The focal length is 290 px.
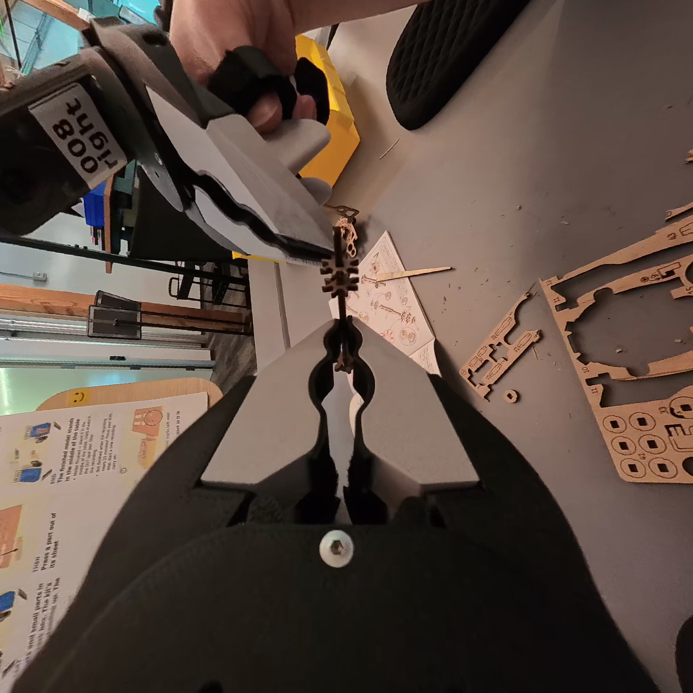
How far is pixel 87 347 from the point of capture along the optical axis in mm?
3478

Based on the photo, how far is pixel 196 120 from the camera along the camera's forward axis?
106 millimetres

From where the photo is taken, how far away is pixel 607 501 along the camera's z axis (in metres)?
0.174

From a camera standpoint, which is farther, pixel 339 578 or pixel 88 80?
pixel 88 80

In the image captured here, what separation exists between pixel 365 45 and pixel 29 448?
27.81 inches

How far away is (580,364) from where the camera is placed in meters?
0.186

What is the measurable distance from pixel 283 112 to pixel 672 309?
0.227m

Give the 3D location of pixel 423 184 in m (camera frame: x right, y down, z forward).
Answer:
(0.083, -0.174, 0.312)

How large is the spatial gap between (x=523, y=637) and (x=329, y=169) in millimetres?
502

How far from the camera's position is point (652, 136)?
0.171m

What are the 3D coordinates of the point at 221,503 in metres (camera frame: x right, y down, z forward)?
(-0.026, 0.033, 0.061)

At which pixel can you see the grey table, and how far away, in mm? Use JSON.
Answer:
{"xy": [525, 187], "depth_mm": 227}

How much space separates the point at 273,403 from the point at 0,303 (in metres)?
3.313

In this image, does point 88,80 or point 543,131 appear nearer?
point 88,80

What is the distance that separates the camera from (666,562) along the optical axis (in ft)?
0.503

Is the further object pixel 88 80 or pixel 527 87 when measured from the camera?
pixel 527 87

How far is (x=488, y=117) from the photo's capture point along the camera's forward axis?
25.8cm

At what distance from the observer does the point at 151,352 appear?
3.809m
